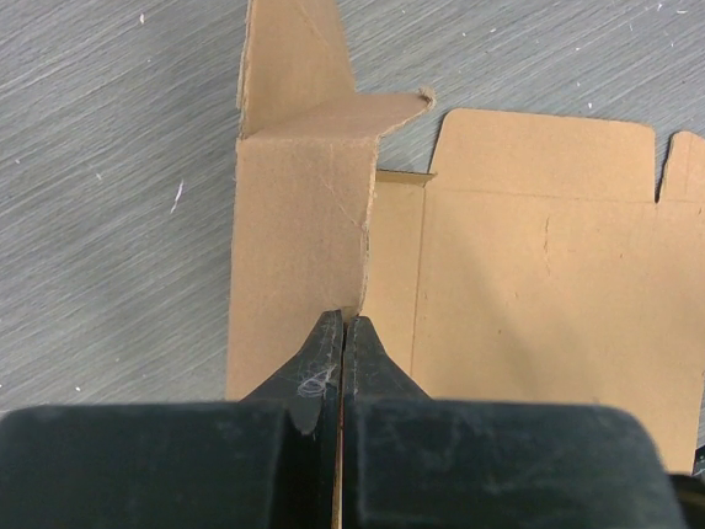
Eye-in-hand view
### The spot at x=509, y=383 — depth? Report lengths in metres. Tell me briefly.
Seen from the camera, the spot at x=509, y=383 lies at a depth of 0.382 metres.

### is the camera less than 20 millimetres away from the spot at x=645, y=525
Nope.

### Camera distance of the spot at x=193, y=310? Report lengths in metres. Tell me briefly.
The spot at x=193, y=310 is at a depth of 0.351 metres.

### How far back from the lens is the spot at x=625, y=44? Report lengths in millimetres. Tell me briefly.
In this image, the depth of the spot at x=625, y=44 is roughly 356 millimetres.

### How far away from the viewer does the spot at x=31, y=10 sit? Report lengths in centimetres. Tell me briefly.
The estimated depth of the spot at x=31, y=10 from the camera is 32.0 centimetres.

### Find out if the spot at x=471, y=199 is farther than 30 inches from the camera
Nope.

